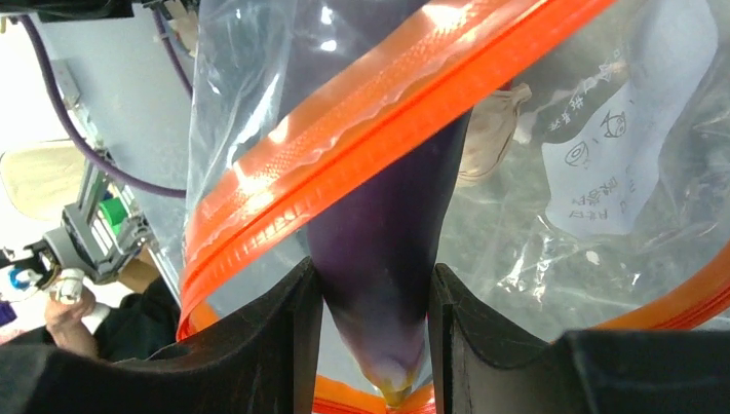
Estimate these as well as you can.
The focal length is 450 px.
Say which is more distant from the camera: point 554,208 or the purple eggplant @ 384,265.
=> point 554,208
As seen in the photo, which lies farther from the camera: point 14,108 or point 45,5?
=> point 14,108
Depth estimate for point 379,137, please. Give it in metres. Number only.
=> 0.09
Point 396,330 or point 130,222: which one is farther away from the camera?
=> point 130,222
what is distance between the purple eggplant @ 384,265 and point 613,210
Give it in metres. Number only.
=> 0.16
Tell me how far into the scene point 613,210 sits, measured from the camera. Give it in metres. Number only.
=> 0.22
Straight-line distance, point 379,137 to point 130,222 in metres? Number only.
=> 0.82
